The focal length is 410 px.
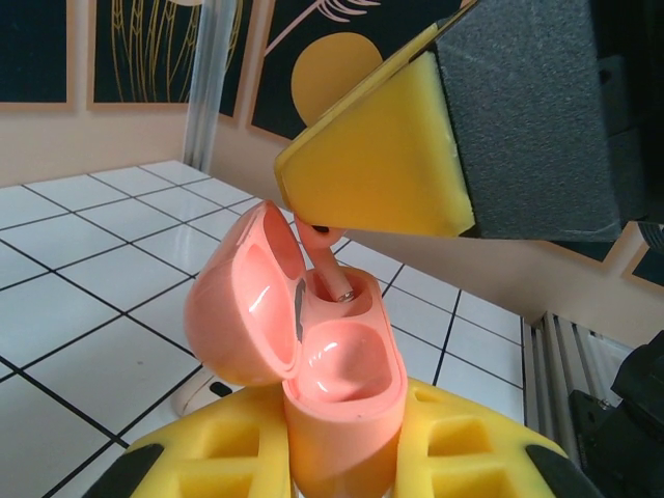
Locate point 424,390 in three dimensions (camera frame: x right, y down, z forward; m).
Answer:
(0.018, 0.027, 0.079)

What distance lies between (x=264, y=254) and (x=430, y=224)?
3.3 cm

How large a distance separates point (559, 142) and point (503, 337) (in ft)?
1.807

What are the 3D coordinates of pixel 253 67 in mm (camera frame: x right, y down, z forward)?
(-142, -342, 762)

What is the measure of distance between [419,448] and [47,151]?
682 mm

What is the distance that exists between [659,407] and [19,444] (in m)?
0.483

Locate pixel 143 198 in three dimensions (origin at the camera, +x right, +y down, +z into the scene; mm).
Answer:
(-286, -81, 628)

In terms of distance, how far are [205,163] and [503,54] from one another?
33.38 inches

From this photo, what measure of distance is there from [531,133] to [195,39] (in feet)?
2.656

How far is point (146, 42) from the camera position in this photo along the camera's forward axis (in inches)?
25.61

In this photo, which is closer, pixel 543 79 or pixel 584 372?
pixel 543 79

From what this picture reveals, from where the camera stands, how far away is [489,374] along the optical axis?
0.485 metres

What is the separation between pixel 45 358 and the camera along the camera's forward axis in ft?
1.085

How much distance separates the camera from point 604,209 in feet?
0.266

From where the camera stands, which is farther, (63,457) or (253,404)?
(63,457)

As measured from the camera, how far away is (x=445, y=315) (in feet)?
1.899

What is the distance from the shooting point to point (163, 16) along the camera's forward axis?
2.160 feet

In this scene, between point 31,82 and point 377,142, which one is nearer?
point 377,142

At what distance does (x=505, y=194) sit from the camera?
7.7cm

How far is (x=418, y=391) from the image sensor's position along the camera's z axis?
79mm

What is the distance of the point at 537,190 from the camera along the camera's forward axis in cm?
7.8

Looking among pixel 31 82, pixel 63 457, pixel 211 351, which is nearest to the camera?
pixel 211 351

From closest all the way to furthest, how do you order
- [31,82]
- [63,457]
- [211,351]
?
[211,351]
[63,457]
[31,82]
